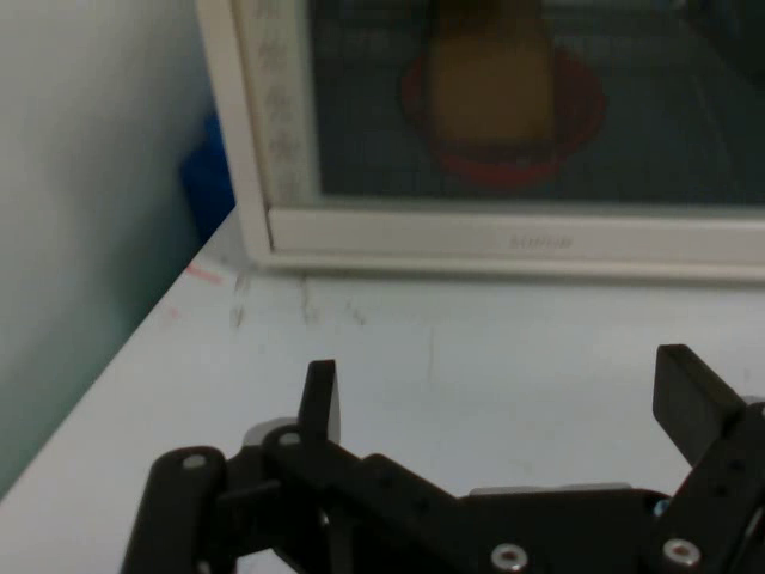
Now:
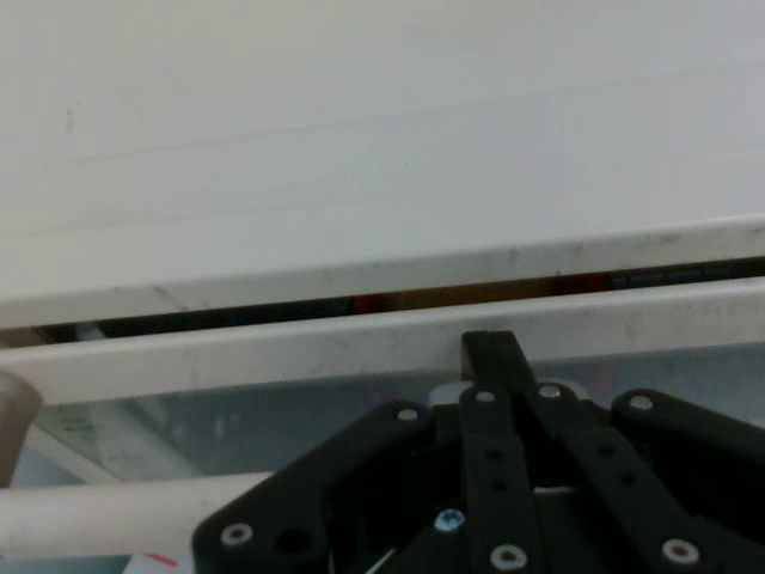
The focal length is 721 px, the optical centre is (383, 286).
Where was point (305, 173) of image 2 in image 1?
out of view
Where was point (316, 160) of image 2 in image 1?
out of view
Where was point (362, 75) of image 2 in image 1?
out of view
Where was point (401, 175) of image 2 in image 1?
out of view
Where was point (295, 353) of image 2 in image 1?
out of view
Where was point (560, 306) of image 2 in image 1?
out of view
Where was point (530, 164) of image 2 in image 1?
out of view
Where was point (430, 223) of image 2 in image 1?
out of view
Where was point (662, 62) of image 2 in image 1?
out of view
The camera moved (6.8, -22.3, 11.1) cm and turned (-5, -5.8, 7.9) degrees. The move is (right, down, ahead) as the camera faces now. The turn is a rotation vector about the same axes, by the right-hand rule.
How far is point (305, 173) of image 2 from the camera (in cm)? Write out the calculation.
In image 1: out of view, so can't triangulate
Depth by eye ≈ 20.5 cm
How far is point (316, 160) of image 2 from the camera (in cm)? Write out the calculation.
In image 1: out of view, so can't triangulate
Depth by eye ≈ 20.7 cm
